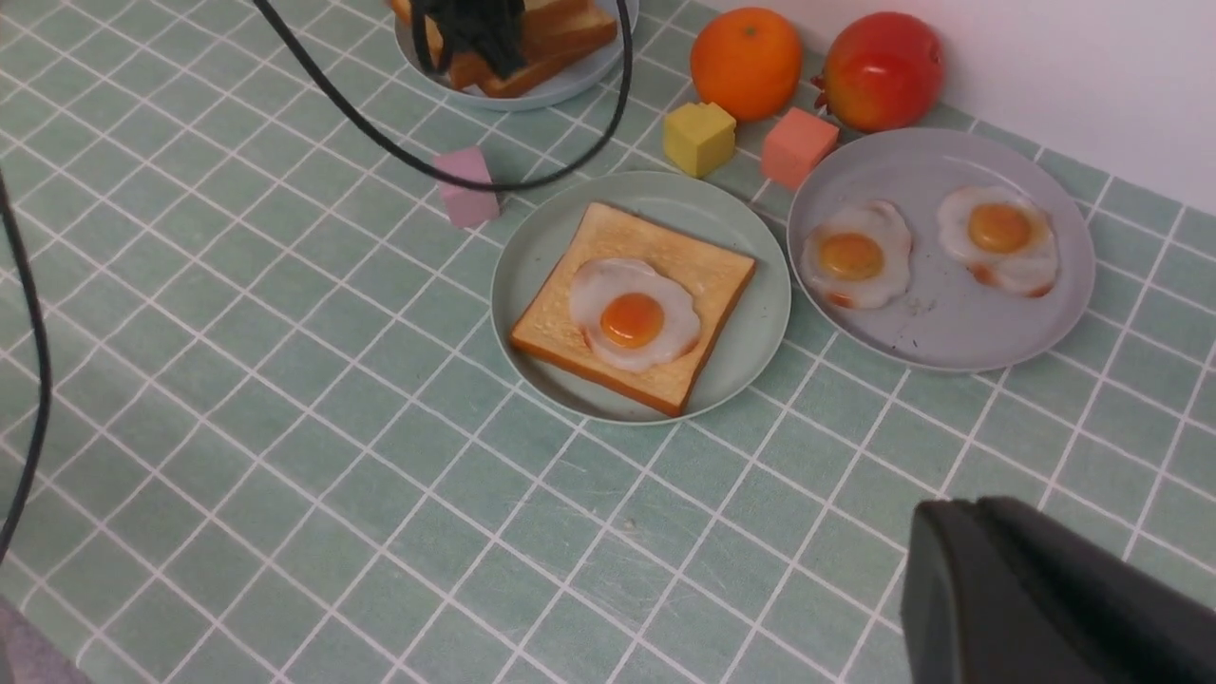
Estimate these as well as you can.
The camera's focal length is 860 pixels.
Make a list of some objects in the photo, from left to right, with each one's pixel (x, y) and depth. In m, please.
- purple pink cube: [465, 208], 0.575 m
- bread slice: [567, 41], 0.623 m
- light blue plate: [583, 74], 0.643 m
- fried egg: [634, 317], 0.514 m
- yellow cube: [699, 138], 0.570 m
- bread slice: [716, 277], 0.533 m
- orange fruit: [747, 62], 0.578 m
- green plate: [752, 335], 0.529 m
- purple pink cube: [800, 140], 0.565 m
- fried egg: [858, 257], 0.544 m
- gray plate: [946, 320], 0.529 m
- fried egg: [1007, 242], 0.546 m

